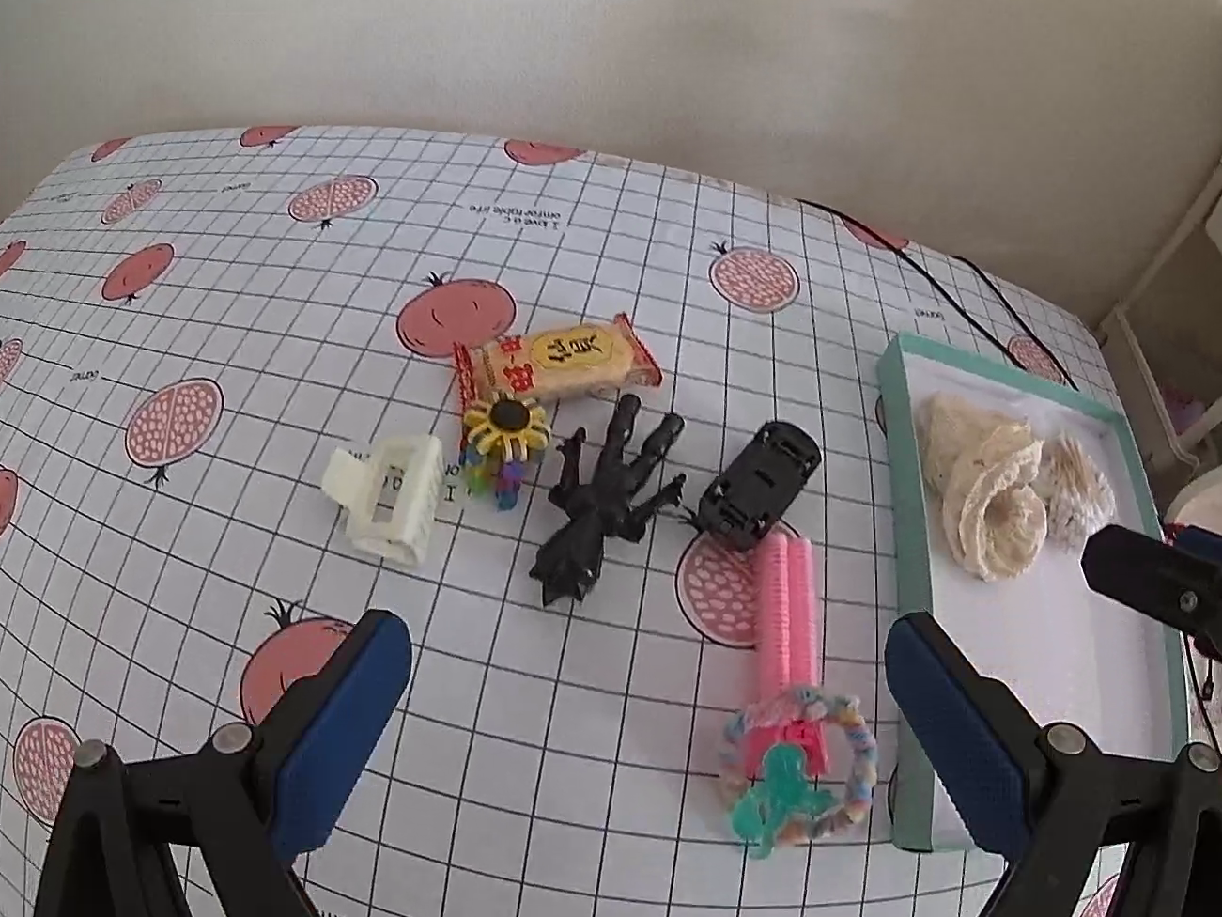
toward the snack packet at (559,372), the camera-relative depth direction for the teal charm at (794,776): farther
Carrying the black toy car at (761,485) to the sunflower clip at (507,433) means a horizontal move to the left in the frame.
Shifting the teal charm at (794,776) onto where the black toy car at (761,485) is means going, along the camera's axes, 0.2 cm left, 10.5 cm up and 7.5 cm forward.
In the frame, the pink hair roller at (789,616) relative to the snack packet at (559,372) is on the right.
The teal-rimmed box at (906,466), compared to the sunflower clip at (507,433), appears on the right side in the image.
